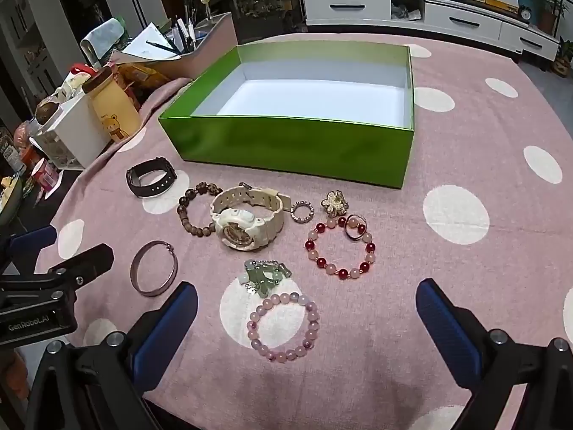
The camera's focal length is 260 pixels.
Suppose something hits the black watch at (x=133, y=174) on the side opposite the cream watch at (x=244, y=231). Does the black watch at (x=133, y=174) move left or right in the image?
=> Right
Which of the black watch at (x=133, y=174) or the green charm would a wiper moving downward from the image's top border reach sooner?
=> The black watch
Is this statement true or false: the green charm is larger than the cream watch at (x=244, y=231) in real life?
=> False
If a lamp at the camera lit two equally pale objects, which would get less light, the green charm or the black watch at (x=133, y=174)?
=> The black watch
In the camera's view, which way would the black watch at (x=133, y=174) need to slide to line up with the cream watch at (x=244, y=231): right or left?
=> Right
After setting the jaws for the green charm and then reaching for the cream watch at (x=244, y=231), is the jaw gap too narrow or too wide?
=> Too narrow
